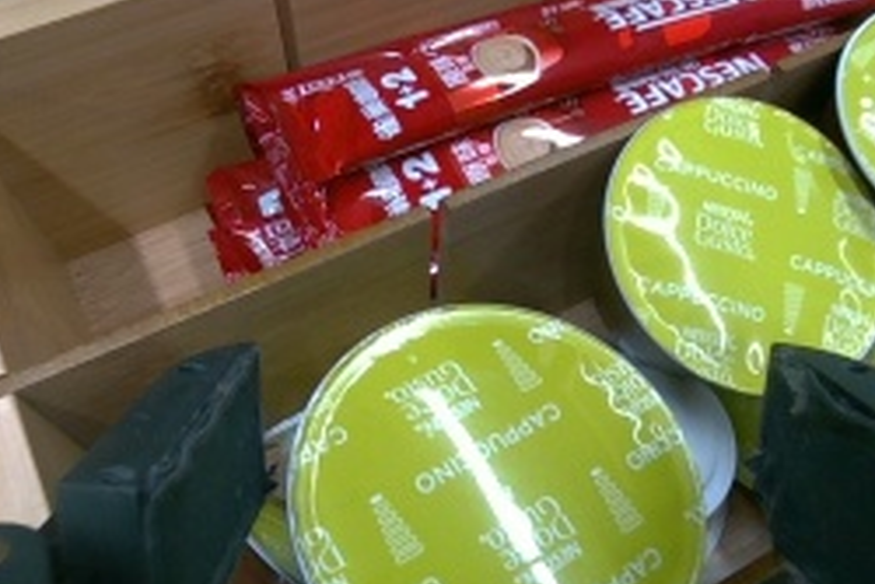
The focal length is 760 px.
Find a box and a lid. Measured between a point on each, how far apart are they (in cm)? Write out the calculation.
Box: at (43, 120), depth ≈ 15.4 cm
Lid: at (498, 487), depth ≈ 9.4 cm
Offset across the image ≈ 10.8 cm
Depth offset = 15.4 − 9.4 = 6.0 cm
Distance = √(offset across the image² + depth offset²) = √(10.8² + 6.0²) = 12.4 cm
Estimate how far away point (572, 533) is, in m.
0.092
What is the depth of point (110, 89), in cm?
15.5
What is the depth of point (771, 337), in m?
0.123
